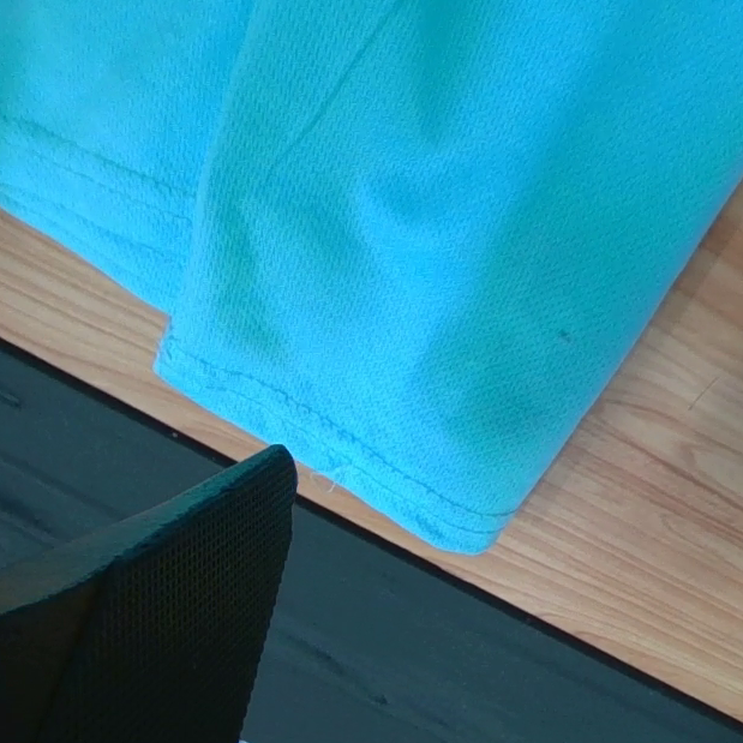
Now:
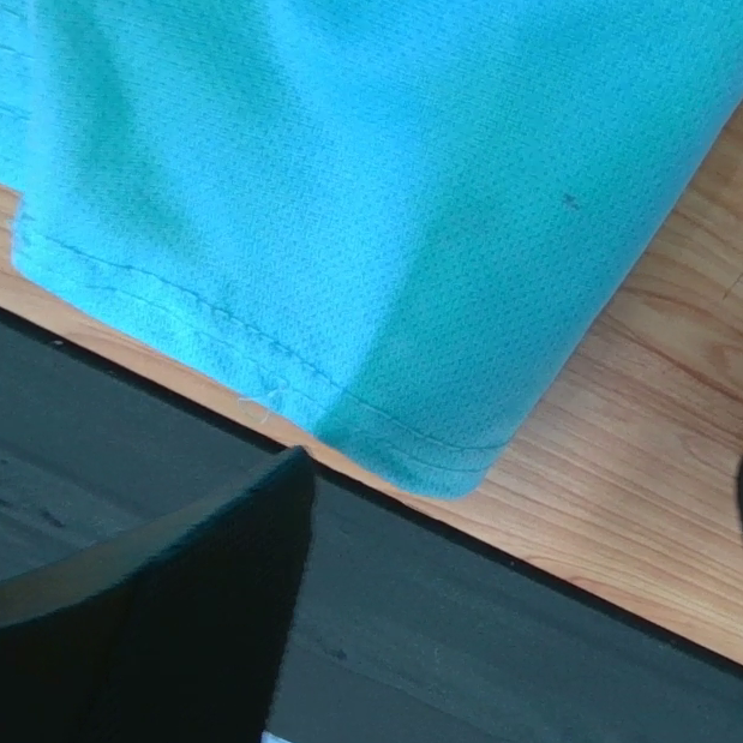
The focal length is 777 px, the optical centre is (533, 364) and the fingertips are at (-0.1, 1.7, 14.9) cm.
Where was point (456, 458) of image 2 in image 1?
[476, 522]
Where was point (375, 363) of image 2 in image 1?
[418, 447]
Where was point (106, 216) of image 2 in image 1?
[229, 338]
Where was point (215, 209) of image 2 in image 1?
[306, 333]
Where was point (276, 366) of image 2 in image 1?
[342, 449]
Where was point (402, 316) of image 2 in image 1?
[440, 413]
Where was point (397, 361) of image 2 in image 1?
[435, 447]
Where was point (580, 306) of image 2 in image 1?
[571, 409]
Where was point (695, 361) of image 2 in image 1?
[669, 457]
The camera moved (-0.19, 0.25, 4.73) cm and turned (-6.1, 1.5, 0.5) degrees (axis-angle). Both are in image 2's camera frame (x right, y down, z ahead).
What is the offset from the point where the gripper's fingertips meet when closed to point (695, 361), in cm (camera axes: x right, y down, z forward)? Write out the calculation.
Match in image 1: (669, 457)
Lens distortion: small
Without the rotation = (669, 457) rotated by (6.1, -1.5, -0.5) degrees = (648, 373)
Parallax in x = 648 - 695 = -47 px
Pixels from centre = 648 - 533 = 115 px
Depth = (focal length * move right - pixels from centre * move ahead) / parallax = (777 * (-0.19) - 115 * 4.73) / (-47) = (-147.63 - 543.95) / (-47) = -691.58 / (-47) = 14.7 cm
Right of the camera = (x - centre x) * depth / focal length = (695 - 533) * 14.7 / 777 = 3.1 cm
Down from the camera = (y - centre y) * depth / focal length = (361 - 364) * 14.7 / 777 = -0.1 cm
Offset = (right, down, depth) - fingertips = (3.1, -0.1, 14.7) - (-0.1, 1.7, 14.9) = (3.2, -1.8, -0.2) cm
Between the fingers? maybe
